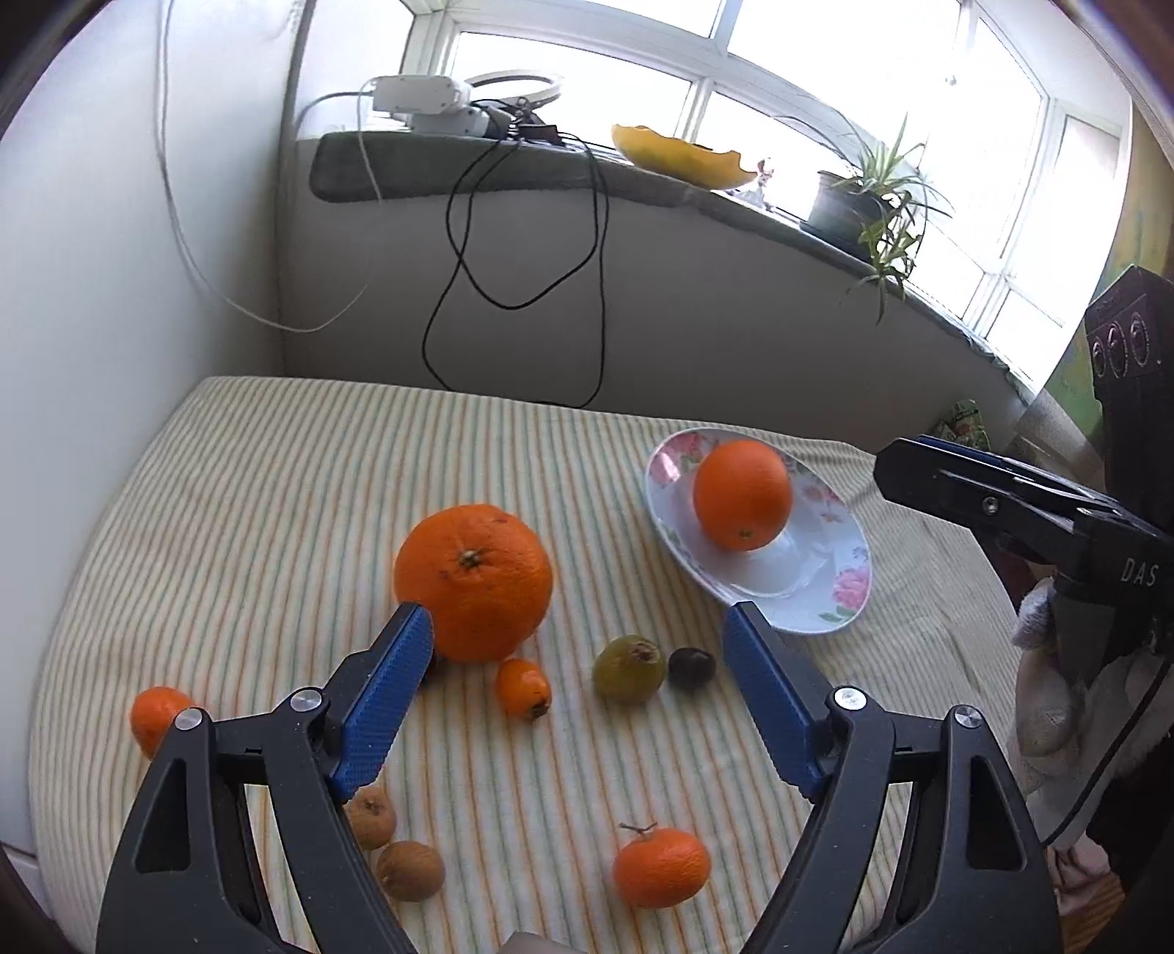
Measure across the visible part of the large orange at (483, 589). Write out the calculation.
True span ≈ 6.9 cm
Opposite edges: (430, 516), (522, 642)
Span in pixels = √((522 - 430)² + (642 - 516)²) = 156 px
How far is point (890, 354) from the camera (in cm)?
61.3
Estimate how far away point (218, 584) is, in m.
0.181
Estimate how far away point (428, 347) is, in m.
0.518
